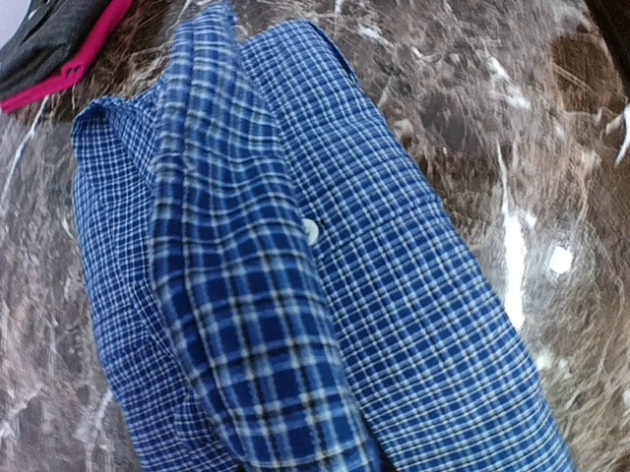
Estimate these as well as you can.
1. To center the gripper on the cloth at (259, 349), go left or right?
left
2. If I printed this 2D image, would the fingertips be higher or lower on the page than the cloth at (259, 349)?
lower
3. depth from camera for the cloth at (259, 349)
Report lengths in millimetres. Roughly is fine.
90
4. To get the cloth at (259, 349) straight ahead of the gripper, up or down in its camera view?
up
